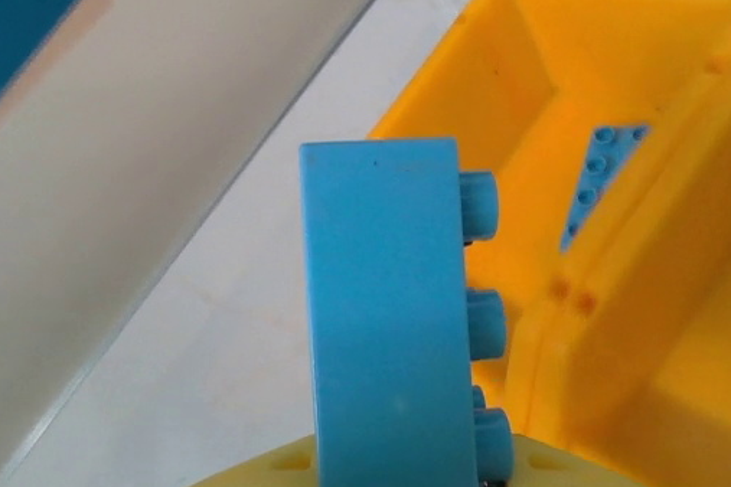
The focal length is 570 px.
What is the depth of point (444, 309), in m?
0.066
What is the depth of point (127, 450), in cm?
35.2
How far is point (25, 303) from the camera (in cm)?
43.7
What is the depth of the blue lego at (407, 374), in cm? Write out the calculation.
Real size ≈ 1.8 cm
Endpoints: (314, 381), (469, 371)
Size in the image = √((469 - 314)² + (381 - 371)²) = 155 px
Depth = focal length × real size / size in the image = 570 × 1.8 / 155 = 6.6 cm
